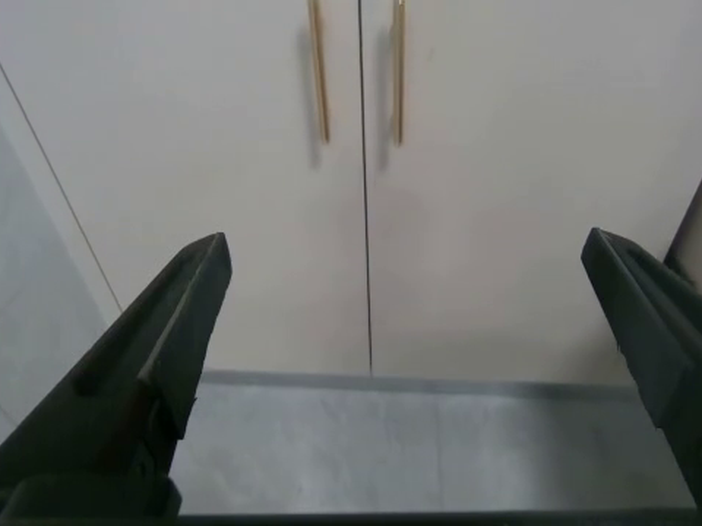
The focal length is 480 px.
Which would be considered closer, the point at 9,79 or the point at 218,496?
the point at 9,79

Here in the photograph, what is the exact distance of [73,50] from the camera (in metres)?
0.54

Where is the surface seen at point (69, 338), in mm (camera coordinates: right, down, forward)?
(-428, 115, 735)

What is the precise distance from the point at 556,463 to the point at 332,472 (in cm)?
41.2

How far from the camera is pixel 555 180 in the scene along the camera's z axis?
23.32 inches

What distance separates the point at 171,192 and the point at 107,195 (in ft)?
0.30

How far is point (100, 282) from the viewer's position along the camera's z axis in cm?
76.0

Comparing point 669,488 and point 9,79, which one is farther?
point 669,488

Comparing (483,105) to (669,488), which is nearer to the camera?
(483,105)

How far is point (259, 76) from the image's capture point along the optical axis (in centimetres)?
54.1

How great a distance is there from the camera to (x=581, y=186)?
0.59m

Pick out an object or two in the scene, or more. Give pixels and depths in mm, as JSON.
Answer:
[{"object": "doors", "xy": [493, 219], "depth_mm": 641}]

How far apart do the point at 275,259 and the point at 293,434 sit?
15.73 inches

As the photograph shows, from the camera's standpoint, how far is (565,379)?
85.1cm

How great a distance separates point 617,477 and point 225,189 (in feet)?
2.71

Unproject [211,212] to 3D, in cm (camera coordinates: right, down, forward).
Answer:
(-19.2, -7.0, 66.6)

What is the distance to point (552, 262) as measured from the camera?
678mm

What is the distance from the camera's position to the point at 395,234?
2.205 ft
